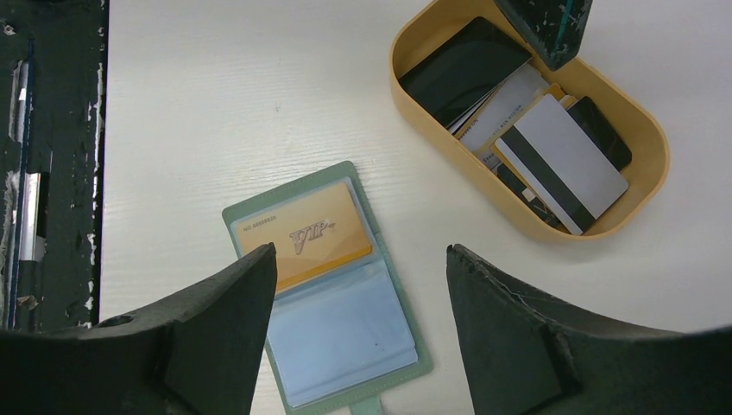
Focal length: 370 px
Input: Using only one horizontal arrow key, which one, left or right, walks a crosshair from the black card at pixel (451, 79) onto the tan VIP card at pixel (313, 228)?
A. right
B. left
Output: B. left
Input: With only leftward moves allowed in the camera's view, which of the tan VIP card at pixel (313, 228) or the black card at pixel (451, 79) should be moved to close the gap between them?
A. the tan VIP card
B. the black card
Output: B. the black card
